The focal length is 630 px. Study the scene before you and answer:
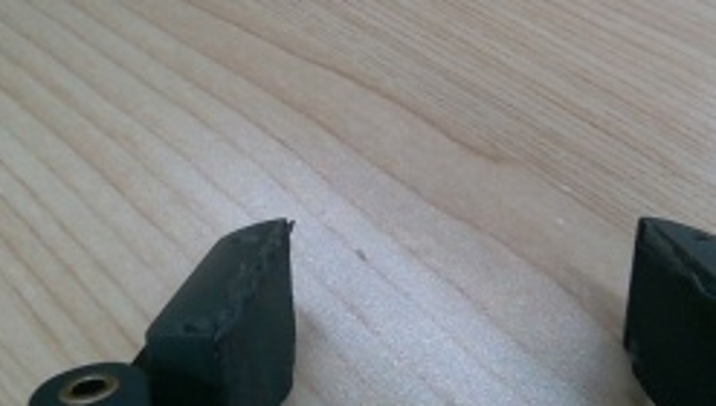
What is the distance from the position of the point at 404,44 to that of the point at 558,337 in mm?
77

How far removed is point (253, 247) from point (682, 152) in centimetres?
9.2

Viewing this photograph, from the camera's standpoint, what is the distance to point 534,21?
14.9cm

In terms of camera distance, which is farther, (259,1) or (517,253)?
(259,1)

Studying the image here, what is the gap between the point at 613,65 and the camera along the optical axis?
140mm

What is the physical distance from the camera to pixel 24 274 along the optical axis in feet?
0.403

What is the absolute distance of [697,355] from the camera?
7.1 centimetres

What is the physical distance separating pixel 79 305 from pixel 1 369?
0.016 meters

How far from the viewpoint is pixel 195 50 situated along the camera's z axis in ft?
0.498

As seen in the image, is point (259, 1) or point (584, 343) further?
point (259, 1)

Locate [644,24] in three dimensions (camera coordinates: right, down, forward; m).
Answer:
(0.068, -0.042, 0.146)

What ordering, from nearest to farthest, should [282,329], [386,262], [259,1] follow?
[282,329] < [386,262] < [259,1]

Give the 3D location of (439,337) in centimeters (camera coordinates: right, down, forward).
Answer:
(1.4, 2.4, 10.8)

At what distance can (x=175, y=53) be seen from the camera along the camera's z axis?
0.498ft

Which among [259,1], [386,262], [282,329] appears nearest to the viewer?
[282,329]

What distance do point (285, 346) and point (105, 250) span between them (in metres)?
0.050

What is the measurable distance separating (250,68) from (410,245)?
0.059 meters

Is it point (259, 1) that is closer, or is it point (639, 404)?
point (639, 404)

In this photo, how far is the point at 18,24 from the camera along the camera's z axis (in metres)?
0.162

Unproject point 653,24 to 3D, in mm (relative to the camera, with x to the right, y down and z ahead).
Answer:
(70, -42, 146)

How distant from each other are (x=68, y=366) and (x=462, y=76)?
0.318 ft

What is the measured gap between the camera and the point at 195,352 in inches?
2.54

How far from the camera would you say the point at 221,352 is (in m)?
0.065
